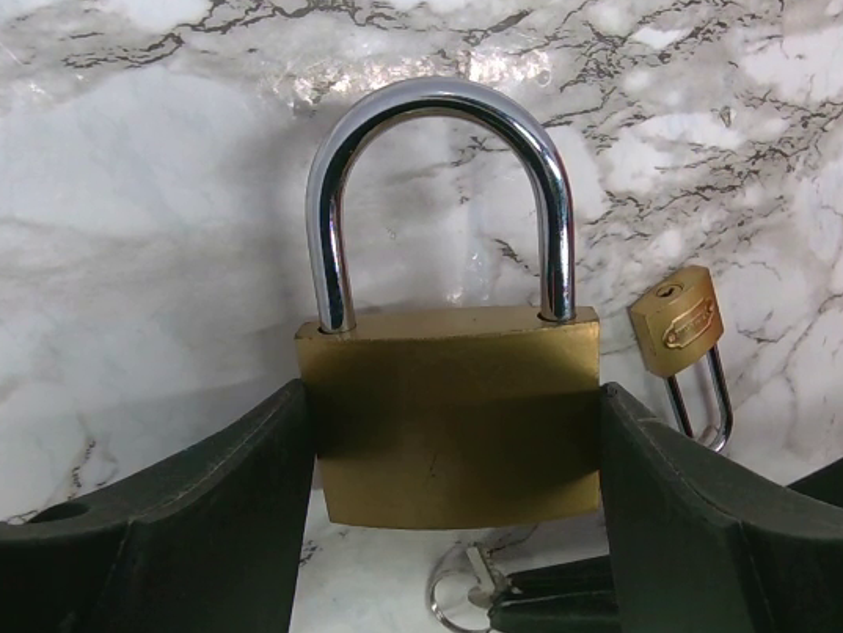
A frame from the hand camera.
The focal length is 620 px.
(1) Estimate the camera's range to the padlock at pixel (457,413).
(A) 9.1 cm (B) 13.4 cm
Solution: B
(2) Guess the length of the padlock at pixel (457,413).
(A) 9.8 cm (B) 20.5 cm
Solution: A
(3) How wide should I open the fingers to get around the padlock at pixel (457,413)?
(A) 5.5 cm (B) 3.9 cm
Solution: A
